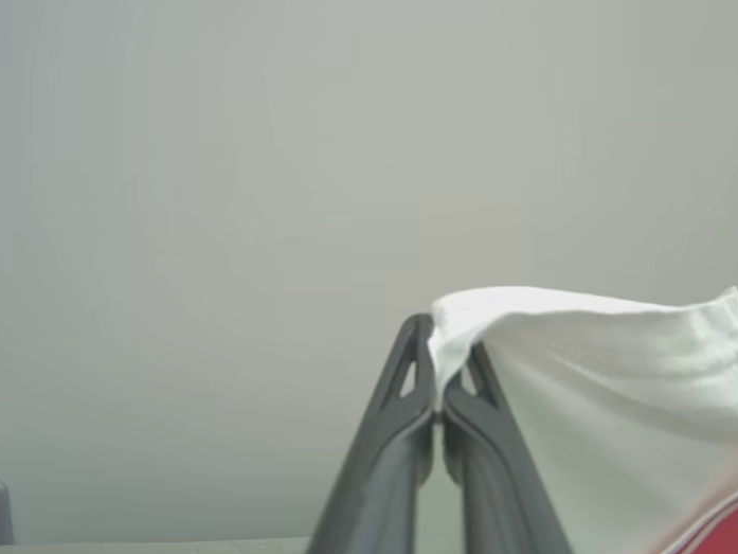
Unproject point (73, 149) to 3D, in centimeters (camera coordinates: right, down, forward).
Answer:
(-31.2, -13.5, 57.9)

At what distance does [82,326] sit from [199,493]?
272 millimetres

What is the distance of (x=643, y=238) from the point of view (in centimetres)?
64.8

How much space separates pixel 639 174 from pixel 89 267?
66.5 cm

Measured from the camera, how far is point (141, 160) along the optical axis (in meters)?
0.585

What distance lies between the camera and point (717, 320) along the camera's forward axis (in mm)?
110

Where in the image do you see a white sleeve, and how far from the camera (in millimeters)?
[643, 408], 115 millimeters

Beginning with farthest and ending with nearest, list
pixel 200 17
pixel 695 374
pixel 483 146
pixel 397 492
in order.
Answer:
pixel 483 146
pixel 200 17
pixel 695 374
pixel 397 492

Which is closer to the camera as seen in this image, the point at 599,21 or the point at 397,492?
the point at 397,492

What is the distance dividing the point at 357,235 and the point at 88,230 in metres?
0.299

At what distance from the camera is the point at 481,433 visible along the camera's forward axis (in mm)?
73

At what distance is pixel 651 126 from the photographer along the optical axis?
0.605 metres

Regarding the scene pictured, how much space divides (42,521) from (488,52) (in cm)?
83.4

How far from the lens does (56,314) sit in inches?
24.94

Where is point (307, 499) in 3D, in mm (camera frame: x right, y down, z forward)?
(-86, 315, 731)

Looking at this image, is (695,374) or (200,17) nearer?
(695,374)

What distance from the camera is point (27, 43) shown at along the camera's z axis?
1.790ft

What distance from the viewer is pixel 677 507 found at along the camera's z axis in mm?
128
